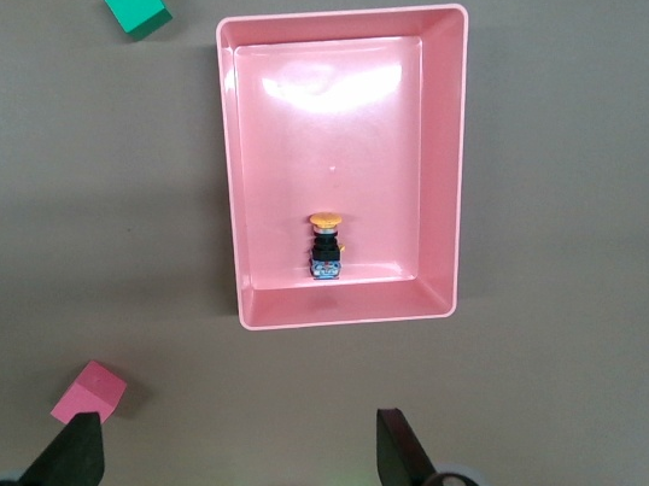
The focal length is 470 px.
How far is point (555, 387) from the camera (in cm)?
66.1
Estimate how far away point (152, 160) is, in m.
0.56
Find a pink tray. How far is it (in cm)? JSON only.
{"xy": [344, 100], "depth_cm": 55.0}
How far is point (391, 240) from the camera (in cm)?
59.8
